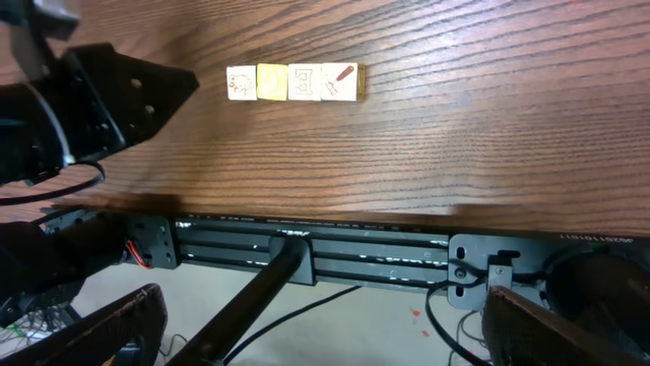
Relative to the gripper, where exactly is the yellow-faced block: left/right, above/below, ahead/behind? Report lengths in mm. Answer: left by 46 mm, up by 38 mm, forward by 231 mm
